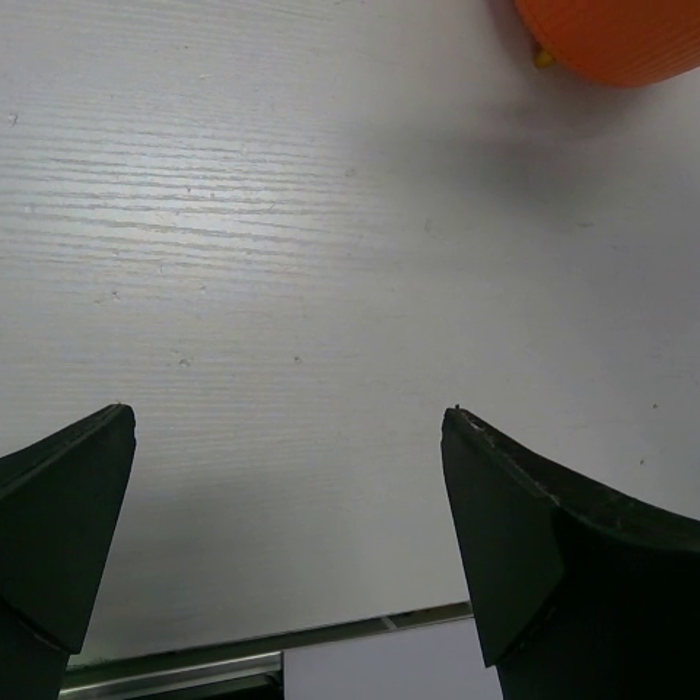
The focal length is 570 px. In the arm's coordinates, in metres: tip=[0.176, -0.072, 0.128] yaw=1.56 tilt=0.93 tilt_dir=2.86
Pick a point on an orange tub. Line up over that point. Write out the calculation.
Orange tub: at (619, 43)
Spot straight below the gripper: (205, 392)
Gap right in the image: about 0.192 m
Gap up in the image: about 0.170 m
Image right, in the arm's axes = (cos(yaw), sin(yaw)) = (cos(1.56), sin(1.56)) = (0.011, 1.000)
Image up, in the arm's axes = (-sin(yaw), cos(yaw)) = (-1.000, 0.011)
Move = gap right * image right + gap up * image up = 0.192 * (0.011, 1.000) + 0.170 * (-1.000, 0.011) = (-0.168, 0.194) m
New position = tip + move = (0.176, -0.072) + (-0.168, 0.194) = (0.008, 0.122) m
Length of the move = sqrt((-0.168)^2 + 0.194^2) = 0.257 m
Lined up already (within 0.02 m)? 0.257 >= 0.02, so no
